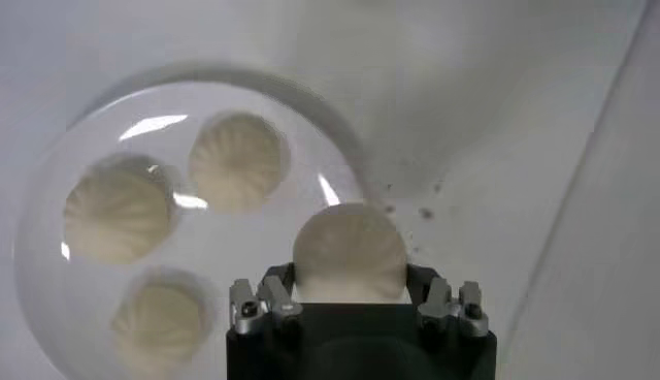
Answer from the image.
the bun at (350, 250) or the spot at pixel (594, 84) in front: The bun at (350, 250)
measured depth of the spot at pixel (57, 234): 0.31 m
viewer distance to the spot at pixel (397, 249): 0.23 m
